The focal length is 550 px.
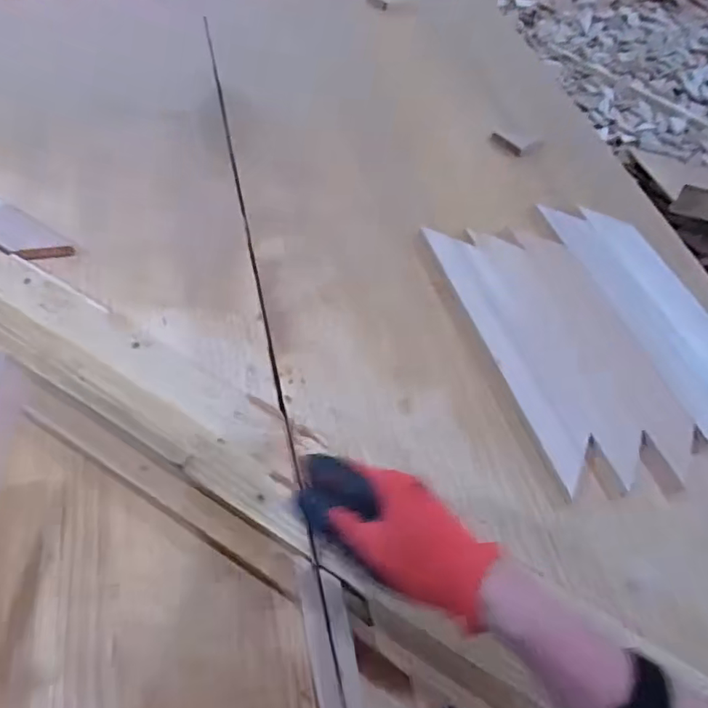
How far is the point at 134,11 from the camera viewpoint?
1.049 m

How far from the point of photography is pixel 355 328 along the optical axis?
666 millimetres

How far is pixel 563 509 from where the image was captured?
0.546 m

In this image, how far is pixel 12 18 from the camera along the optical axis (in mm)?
1036

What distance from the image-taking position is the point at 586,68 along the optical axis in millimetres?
2457

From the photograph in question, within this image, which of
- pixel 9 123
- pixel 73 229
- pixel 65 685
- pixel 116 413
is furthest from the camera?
pixel 9 123

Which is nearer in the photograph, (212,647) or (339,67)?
(212,647)

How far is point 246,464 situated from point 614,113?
7.505ft

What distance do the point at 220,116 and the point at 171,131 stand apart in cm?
8.4

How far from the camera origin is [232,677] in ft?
1.491

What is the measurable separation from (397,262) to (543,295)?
0.630 ft

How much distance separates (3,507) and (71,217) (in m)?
0.399

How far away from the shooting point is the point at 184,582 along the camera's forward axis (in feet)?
1.579

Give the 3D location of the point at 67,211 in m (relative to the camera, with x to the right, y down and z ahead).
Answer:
(-0.389, -0.194, 0.745)

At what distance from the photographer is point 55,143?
2.760 feet

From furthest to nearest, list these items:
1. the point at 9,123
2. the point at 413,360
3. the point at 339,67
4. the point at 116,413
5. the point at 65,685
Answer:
the point at 339,67
the point at 9,123
the point at 413,360
the point at 116,413
the point at 65,685

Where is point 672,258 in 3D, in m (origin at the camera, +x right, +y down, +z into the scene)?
(0.451, -0.136, 0.777)

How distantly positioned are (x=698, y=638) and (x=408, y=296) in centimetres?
45.7

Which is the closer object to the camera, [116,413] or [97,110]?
[116,413]

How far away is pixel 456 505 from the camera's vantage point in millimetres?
545

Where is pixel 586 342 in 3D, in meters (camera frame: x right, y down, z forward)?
(0.263, -0.013, 0.619)

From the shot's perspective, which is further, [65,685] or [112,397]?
[112,397]

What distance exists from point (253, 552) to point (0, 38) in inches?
41.33
